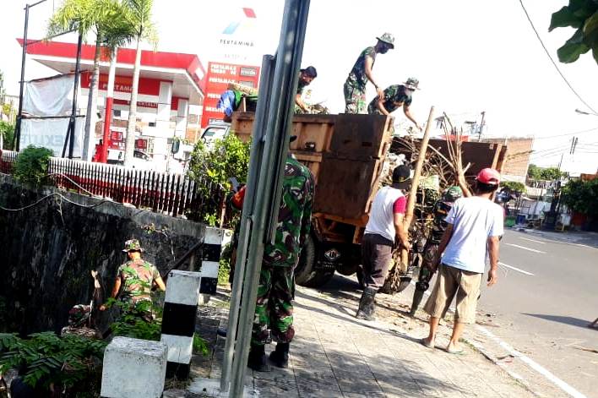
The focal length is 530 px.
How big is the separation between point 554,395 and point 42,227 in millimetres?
10065

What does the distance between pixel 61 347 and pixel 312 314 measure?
9.25 ft

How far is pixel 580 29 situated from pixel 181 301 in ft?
7.90

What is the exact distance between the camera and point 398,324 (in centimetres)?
611

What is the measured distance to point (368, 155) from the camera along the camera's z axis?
21.2 ft

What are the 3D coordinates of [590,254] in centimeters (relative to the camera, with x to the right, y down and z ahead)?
(1094, 209, 1978)

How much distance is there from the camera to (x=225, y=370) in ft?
9.21

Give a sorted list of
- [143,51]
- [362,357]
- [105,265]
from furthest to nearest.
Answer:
1. [143,51]
2. [105,265]
3. [362,357]

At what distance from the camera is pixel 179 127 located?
106ft

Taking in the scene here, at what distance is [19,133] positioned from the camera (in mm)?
16312

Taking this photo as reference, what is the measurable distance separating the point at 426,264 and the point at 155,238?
3.94m

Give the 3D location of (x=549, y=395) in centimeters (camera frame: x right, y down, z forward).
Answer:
(211, 165, 444)

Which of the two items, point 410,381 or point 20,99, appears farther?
point 20,99

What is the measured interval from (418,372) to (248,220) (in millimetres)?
2534

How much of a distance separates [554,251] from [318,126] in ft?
51.3

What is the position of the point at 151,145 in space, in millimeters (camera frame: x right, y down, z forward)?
(-7993, -2886, 28625)

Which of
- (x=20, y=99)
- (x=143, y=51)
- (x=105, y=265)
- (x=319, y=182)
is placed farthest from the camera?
(x=143, y=51)

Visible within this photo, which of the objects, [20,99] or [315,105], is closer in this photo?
[315,105]

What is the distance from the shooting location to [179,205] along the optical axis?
314 inches

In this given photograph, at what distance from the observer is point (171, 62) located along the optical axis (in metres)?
26.9

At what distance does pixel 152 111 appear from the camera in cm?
2936

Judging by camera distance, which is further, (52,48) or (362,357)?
(52,48)

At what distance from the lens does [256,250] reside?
7.52 ft
